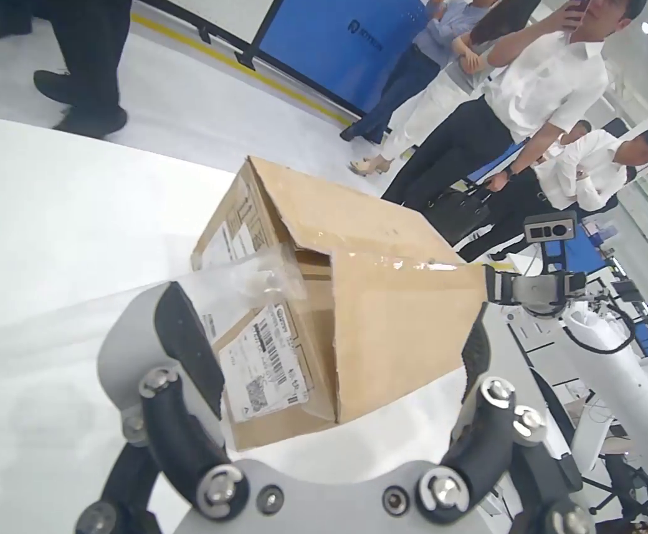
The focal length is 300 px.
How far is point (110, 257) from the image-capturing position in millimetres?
315

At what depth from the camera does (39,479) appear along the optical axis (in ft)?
0.639

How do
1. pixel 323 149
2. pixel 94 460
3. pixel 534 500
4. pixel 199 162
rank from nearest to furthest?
pixel 534 500
pixel 94 460
pixel 199 162
pixel 323 149

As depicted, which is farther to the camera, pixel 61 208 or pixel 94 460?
pixel 61 208

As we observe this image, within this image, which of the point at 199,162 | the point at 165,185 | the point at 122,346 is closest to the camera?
the point at 122,346

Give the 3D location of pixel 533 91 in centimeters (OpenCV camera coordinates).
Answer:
(89.7, -76.2, 125.6)

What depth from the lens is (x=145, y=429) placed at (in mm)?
68

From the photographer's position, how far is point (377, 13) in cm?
218.9

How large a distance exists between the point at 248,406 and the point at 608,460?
9.351 feet

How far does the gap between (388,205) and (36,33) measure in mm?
1706

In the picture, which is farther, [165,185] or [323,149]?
[323,149]

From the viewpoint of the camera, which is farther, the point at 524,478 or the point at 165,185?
the point at 165,185

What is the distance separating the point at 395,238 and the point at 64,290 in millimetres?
341

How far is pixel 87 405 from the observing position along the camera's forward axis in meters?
0.237

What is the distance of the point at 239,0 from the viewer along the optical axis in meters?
1.896

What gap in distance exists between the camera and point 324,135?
2395 millimetres

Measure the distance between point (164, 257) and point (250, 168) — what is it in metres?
0.172

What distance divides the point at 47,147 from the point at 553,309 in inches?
27.09

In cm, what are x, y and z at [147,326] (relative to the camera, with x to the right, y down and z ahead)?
(-5.2, 1.7, 8.6)

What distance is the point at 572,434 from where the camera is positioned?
1529 mm

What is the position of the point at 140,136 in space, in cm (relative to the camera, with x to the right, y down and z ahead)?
(-75.2, -53.5, 125.1)

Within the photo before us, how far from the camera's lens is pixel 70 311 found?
26.6 centimetres

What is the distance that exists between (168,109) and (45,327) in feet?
4.967
